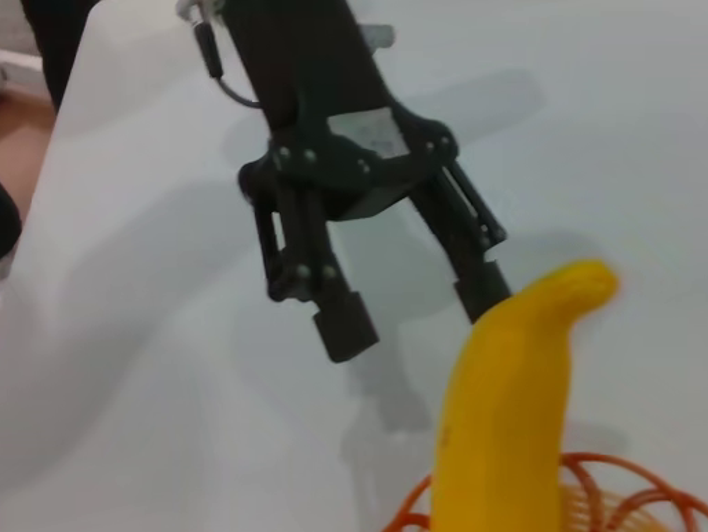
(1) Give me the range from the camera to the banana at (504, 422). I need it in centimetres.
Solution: 23 centimetres from the camera.
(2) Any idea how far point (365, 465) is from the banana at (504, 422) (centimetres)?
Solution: Approximately 11 centimetres.
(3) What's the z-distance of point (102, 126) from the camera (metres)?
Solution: Close to 0.50 metres.
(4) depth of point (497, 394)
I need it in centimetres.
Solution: Maybe 23 centimetres.
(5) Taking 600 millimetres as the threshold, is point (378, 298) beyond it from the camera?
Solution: No
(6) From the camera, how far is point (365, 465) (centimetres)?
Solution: Roughly 32 centimetres.
